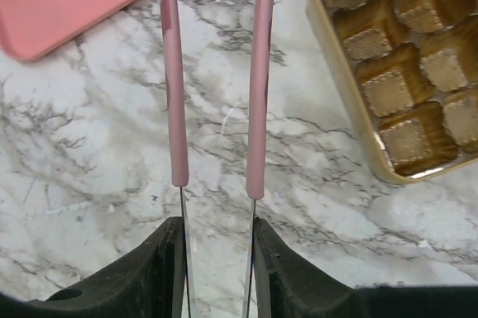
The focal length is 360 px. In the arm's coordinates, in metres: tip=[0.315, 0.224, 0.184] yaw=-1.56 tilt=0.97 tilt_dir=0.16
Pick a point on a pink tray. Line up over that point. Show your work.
Pink tray: pixel (63, 6)
Where the gripper would land: (269, 215)
Error right in the picture ≈ -0.206 m
Error up in the picture ≈ 0.215 m
Picture right, in the arm's axes = (cos(yaw), sin(yaw)) = (cos(-1.56), sin(-1.56)) = (0.011, -1.000)
Picture up, in the arm's axes = (-sin(yaw), cos(yaw)) = (1.000, 0.011)
Move = error right · picture right + error up · picture up = -0.206 · (0.011, -1.000) + 0.215 · (1.000, 0.011) = (0.213, 0.208) m
New position = tip + move = (0.315, 0.224) + (0.213, 0.208) = (0.528, 0.432) m
Length of the move = √(0.213² + 0.208²) = 0.298 m
Lined up before the move (within 0.02 m)? 0.298 ≥ 0.02, so no
